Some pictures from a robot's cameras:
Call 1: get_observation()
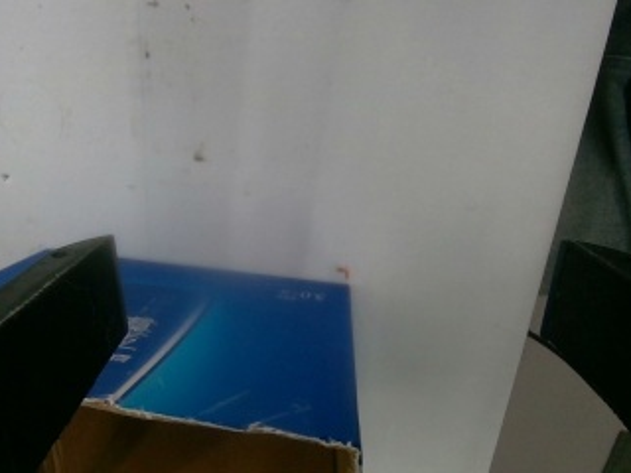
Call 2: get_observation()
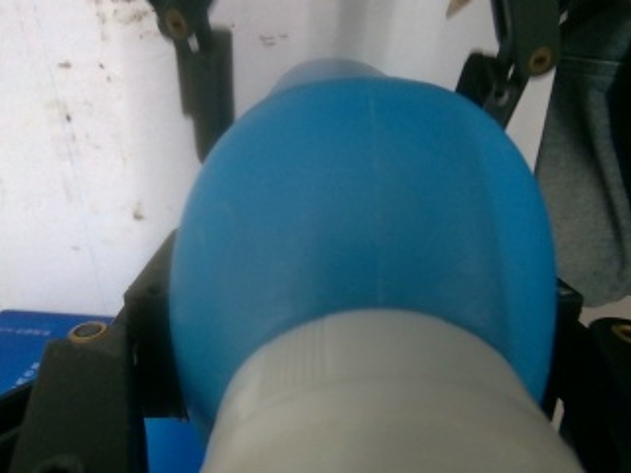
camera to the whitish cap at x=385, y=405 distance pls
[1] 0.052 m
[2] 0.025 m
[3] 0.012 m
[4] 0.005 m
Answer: 1
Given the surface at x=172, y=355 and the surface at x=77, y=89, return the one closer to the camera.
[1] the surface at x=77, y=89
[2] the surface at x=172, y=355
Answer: 2
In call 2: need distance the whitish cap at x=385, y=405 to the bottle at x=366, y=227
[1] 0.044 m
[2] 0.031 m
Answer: 2
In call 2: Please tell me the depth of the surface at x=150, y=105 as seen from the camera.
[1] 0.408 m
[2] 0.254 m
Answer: 2
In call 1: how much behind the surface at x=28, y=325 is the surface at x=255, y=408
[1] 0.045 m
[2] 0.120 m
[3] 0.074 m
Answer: 2
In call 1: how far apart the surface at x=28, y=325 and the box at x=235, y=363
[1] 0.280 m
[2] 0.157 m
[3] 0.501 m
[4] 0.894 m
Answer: 2
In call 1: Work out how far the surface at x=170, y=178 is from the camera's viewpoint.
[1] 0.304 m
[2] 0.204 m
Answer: 1
